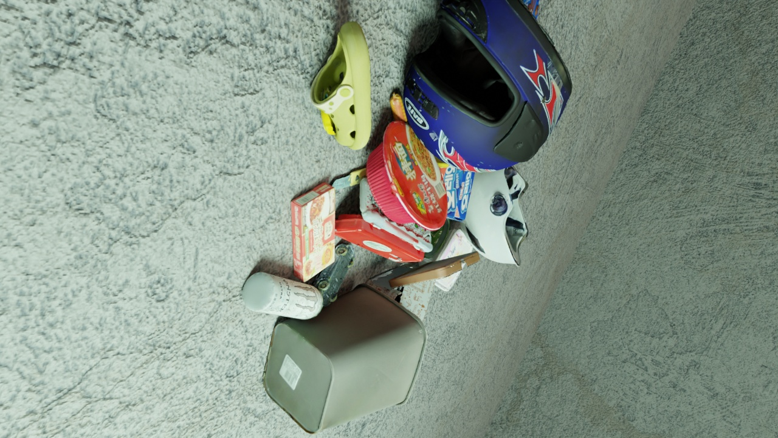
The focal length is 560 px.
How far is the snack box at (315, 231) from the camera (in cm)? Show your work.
Endpoints: (312, 188), (315, 275)
Actual size ≈ 13.9 cm
Apparent size = √((315 - 312)² + (275 - 188)²) = 87 px
Depth = focal length × actual size / apparent size = 560 × 13.9 / 87 = 89.5 cm
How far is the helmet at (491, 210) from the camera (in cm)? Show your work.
Endpoints: (497, 170), (498, 263)
Actual size ≈ 21.4 cm
Apparent size = √((498 - 497)² + (263 - 170)²) = 93 px
Depth = focal length × actual size / apparent size = 560 × 21.4 / 93 = 128.9 cm
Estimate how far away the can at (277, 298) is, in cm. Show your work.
Endpoints: (242, 288), (322, 308)
Actual size ≈ 12.9 cm
Apparent size = √((322 - 242)² + (308 - 288)²) = 82 px
Depth = focal length × actual size / apparent size = 560 × 12.9 / 82 = 88.1 cm
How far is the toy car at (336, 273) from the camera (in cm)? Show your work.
Endpoints: (351, 244), (323, 305)
Actual size ≈ 11.8 cm
Apparent size = √((351 - 323)² + (305 - 244)²) = 67 px
Depth = focal length × actual size / apparent size = 560 × 11.8 / 67 = 98.6 cm
